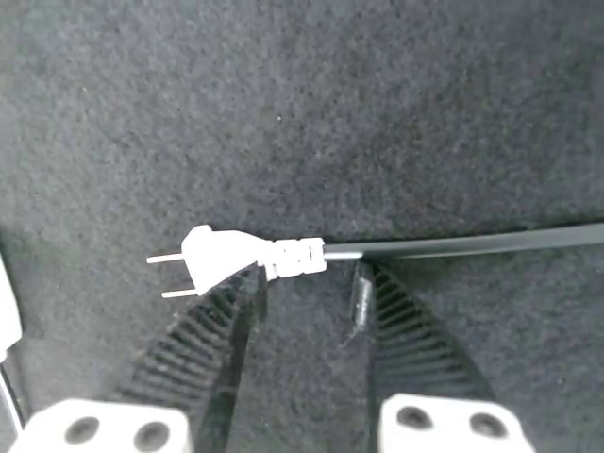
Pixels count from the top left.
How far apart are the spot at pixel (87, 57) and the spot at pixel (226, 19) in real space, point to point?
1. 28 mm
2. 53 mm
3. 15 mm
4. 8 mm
2

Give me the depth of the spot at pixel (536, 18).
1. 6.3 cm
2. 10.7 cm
2

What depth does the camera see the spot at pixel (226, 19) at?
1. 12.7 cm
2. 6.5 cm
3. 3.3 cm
1

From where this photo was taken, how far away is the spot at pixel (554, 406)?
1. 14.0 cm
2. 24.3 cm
1

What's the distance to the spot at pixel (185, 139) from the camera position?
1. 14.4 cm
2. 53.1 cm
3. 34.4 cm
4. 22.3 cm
1

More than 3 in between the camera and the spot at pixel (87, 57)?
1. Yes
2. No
1

